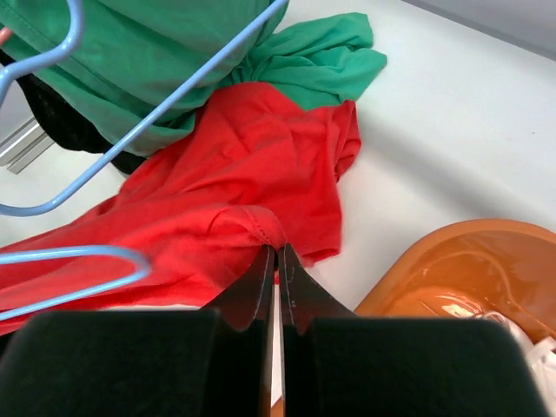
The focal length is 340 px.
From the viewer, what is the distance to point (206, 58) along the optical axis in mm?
305

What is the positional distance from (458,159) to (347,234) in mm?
169

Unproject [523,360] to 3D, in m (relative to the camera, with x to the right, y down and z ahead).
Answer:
(0.023, 0.014, 0.032)

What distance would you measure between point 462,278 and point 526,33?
0.402 meters

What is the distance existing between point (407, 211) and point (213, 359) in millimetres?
399

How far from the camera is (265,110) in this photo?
0.379 metres

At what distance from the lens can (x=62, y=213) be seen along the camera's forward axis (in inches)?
19.00

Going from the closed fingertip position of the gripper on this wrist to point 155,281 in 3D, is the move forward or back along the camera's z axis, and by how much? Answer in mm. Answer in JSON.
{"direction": "forward", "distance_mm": 58}

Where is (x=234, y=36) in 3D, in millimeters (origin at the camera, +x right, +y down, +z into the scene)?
(-40, -158, 303)

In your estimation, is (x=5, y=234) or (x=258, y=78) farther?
(x=5, y=234)

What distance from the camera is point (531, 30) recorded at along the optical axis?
0.464m

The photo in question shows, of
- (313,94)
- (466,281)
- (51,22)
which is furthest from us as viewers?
(313,94)

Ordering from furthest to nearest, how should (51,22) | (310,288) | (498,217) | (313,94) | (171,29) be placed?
(313,94) → (498,217) → (171,29) → (51,22) → (310,288)

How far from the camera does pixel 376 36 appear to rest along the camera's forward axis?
51.3 centimetres

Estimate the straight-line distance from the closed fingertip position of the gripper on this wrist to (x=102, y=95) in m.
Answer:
0.192

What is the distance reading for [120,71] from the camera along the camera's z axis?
236 mm

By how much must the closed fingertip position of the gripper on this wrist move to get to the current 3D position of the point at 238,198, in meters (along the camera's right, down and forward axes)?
(-0.035, -0.031, 0.160)

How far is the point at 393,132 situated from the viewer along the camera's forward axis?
1.457 feet

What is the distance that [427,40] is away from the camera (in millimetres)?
495

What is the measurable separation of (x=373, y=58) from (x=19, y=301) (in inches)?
18.83

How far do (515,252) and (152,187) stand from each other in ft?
1.009

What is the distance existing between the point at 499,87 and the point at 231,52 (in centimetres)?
35.9

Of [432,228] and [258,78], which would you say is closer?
[432,228]

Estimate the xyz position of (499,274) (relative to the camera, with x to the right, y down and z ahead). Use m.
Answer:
(0.171, 0.047, 0.260)

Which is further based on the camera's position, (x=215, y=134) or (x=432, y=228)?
(x=432, y=228)

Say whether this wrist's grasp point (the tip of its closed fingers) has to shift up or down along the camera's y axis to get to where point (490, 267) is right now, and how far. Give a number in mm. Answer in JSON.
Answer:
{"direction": "down", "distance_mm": 24}

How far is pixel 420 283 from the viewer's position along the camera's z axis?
1.025 feet
